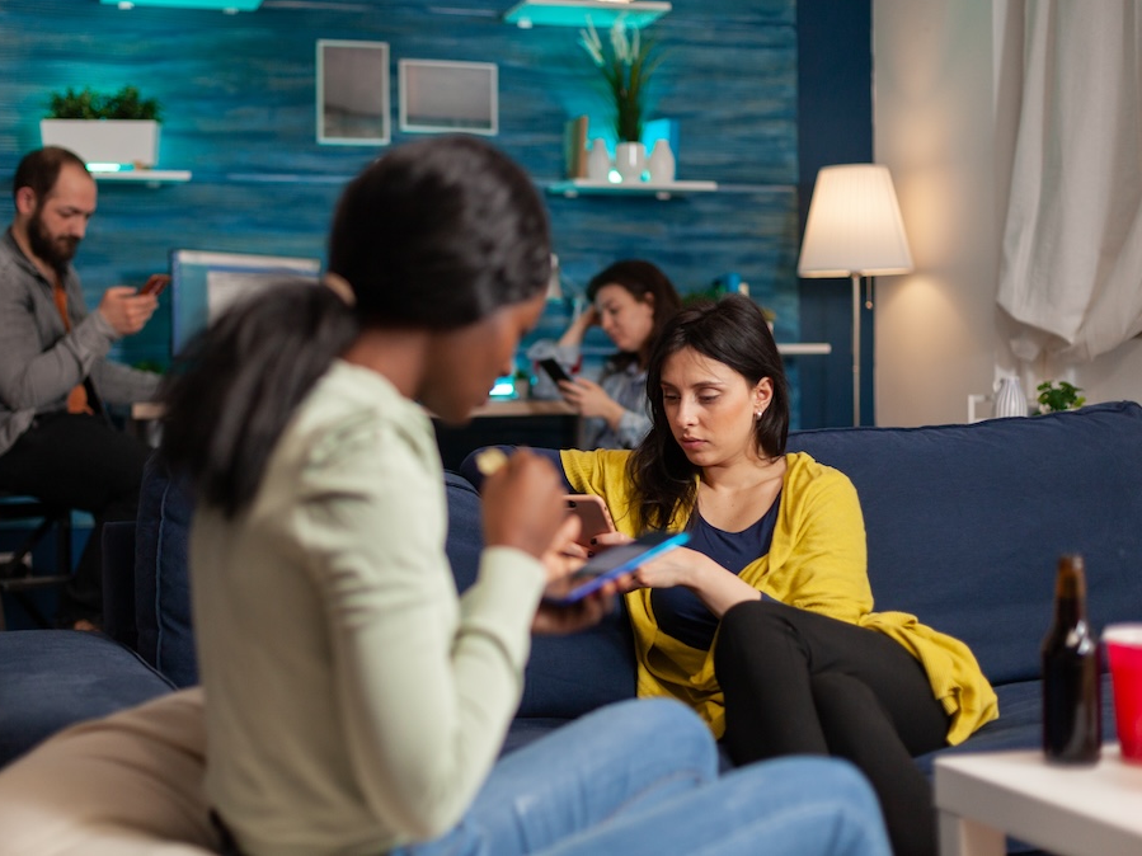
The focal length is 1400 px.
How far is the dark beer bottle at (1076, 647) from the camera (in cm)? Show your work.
Opposite edges: (1069, 554), (1073, 765)
Physical span ≈ 22.2 cm
Span in the image = √((1073 - 1069)² + (765 - 554)²) = 211 px
Distance = focal length · physical span / span in the image = 1400 · 22.2 / 211 = 147.3 cm
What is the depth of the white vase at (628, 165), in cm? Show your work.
Opposite edges: (630, 141), (630, 184)
Physical span ≈ 14.4 cm
Span in the image = 184 - 141 = 43 px
Distance = focal length · physical span / span in the image = 1400 · 14.4 / 43 = 468.8 cm
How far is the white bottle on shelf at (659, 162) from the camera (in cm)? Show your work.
Opposite edges: (661, 138), (661, 185)
Physical span ≈ 16.1 cm
Span in the image = 185 - 138 = 47 px
Distance = focal length · physical span / span in the image = 1400 · 16.1 / 47 = 479.6 cm
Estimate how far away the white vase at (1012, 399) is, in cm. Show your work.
Opposite edges: (1011, 374), (1010, 417)
Physical span ≈ 12.1 cm
Span in the image = √((1011 - 1010)² + (417 - 374)²) = 43 px
Distance = focal length · physical span / span in the image = 1400 · 12.1 / 43 = 394.0 cm
